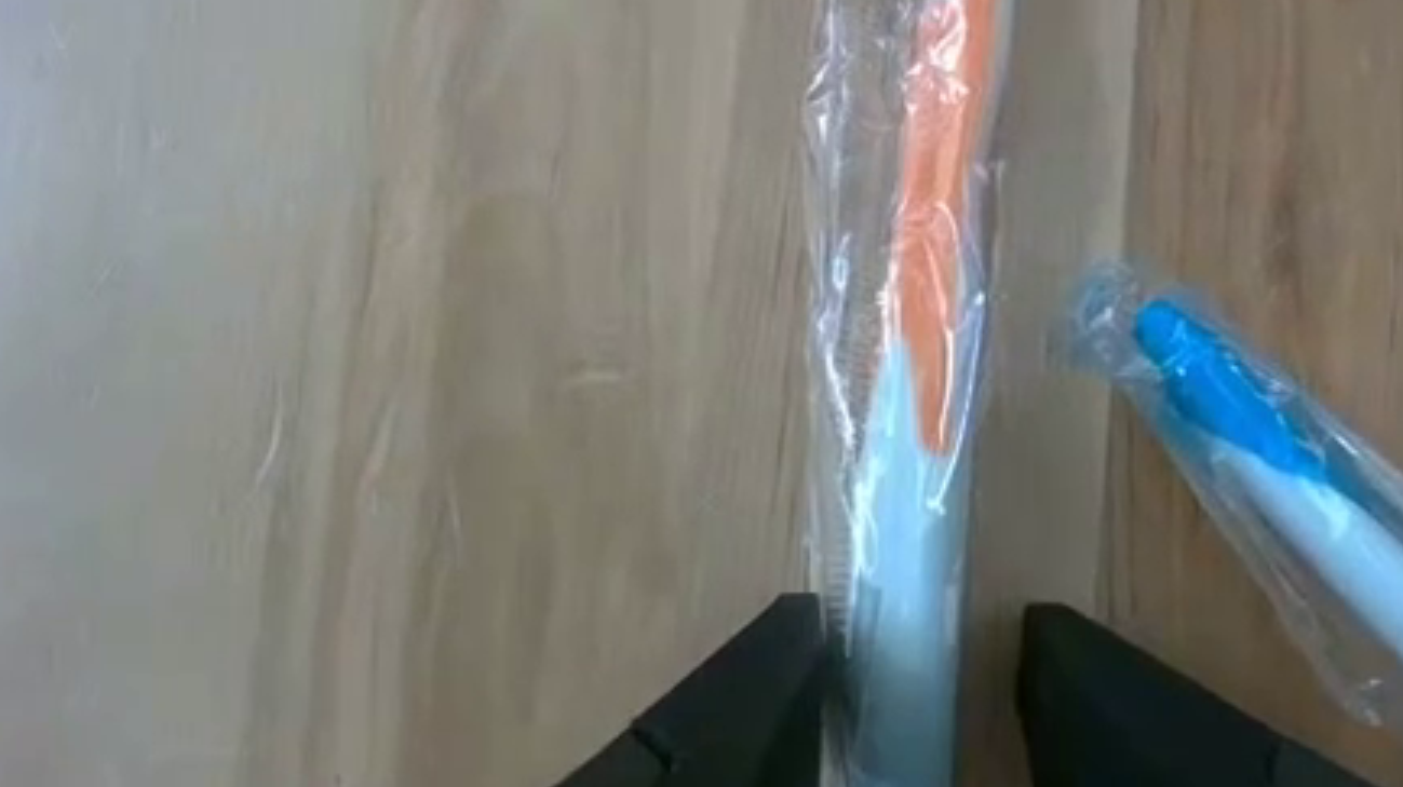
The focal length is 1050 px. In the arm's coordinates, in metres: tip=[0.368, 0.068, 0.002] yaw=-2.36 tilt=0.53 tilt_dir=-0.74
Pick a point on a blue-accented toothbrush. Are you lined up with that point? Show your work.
Blue-accented toothbrush: pixel (1343, 542)
Where the gripper would land: (930, 667)
Error right in the picture: about 0.039 m
Error up in the picture: about 0.011 m
Picture right, in the arm's axes = (cos(yaw), sin(yaw)) = (cos(-2.36), sin(-2.36)) = (-0.710, -0.704)
Picture up, in the arm's axes = (-sin(yaw), cos(yaw)) = (0.704, -0.710)
Move = error right * picture right + error up * picture up = 0.039 * (-0.710, -0.704) + 0.011 * (0.704, -0.710) = (-0.020, -0.035) m
New position = tip + move = (0.368, 0.068) + (-0.020, -0.035) = (0.348, 0.033) m
Length of the move = sqrt((-0.020)^2 + (-0.035)^2) = 0.040 m
Lined up (within 0.02 m)? 0.040 >= 0.02, so no
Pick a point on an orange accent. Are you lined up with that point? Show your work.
Orange accent: pixel (918, 280)
Where the gripper would land: (930, 667)
Error right in the picture: about -0.001 m
Error up in the picture: about 0.037 m
Picture right, in the arm's axes = (cos(yaw), sin(yaw)) = (cos(-2.36), sin(-2.36)) = (-0.710, -0.704)
Picture up, in the arm's axes = (-sin(yaw), cos(yaw)) = (0.704, -0.710)
Move = error right * picture right + error up * picture up = -0.001 * (-0.710, -0.704) + 0.037 * (0.704, -0.710) = (0.027, -0.026) m
New position = tip + move = (0.368, 0.068) + (0.027, -0.026) = (0.395, 0.042) m
Length of the move = sqrt(0.027^2 + (-0.026)^2) = 0.037 m
Lined up (within 0.02 m)? 0.037 >= 0.02, so no
